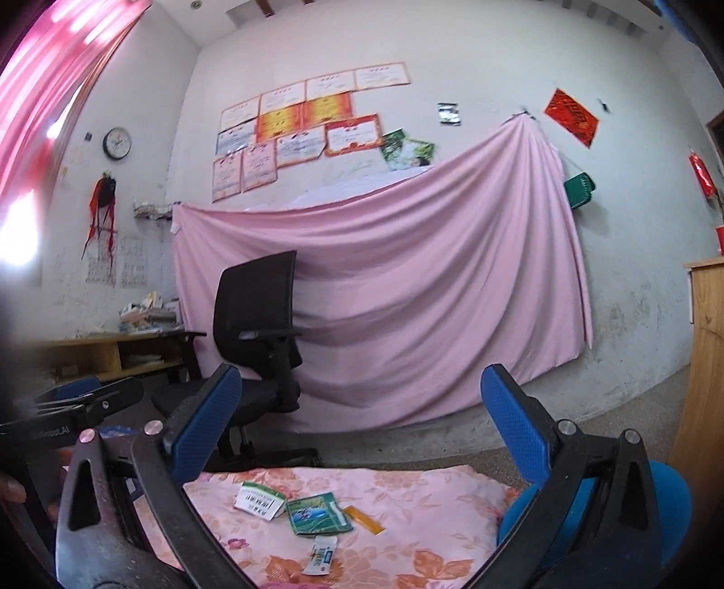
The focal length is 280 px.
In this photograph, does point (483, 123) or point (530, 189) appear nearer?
point (530, 189)

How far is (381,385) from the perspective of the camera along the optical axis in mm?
1047

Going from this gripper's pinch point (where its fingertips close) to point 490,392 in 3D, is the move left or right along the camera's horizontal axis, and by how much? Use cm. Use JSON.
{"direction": "right", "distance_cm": 5.4}

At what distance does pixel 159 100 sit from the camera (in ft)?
4.073

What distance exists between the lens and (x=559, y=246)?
93.2cm

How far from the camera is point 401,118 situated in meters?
1.162

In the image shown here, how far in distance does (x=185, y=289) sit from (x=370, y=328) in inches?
34.91

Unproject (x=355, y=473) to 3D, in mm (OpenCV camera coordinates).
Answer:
(-2, 277, 350)

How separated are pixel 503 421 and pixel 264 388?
860 mm

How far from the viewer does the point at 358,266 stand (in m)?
1.126

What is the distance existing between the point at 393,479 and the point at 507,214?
1075mm

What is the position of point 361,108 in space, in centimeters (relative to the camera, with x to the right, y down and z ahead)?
(2.4, -91.4, 120.2)

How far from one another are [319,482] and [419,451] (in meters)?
0.923

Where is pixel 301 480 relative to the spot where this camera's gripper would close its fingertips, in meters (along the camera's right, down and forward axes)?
(-0.084, 0.249, 0.205)

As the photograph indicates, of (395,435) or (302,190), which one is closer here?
(395,435)

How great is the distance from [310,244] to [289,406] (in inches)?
24.93

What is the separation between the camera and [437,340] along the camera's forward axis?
3.399 feet

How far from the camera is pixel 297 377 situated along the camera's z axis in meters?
1.083

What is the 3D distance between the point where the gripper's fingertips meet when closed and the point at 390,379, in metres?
0.977

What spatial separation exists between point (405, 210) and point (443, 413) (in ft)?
2.738

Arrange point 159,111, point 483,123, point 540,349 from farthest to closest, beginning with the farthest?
1. point 159,111
2. point 483,123
3. point 540,349

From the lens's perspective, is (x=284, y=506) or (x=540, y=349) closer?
(x=284, y=506)

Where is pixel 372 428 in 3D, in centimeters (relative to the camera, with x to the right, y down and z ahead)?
(6.3, 57.0, 102.7)

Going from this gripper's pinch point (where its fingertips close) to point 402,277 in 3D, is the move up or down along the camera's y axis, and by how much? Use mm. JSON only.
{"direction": "up", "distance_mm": 79}

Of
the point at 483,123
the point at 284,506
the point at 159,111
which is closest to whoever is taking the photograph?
the point at 284,506

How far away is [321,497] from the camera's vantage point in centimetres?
28.5

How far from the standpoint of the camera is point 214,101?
1406 mm
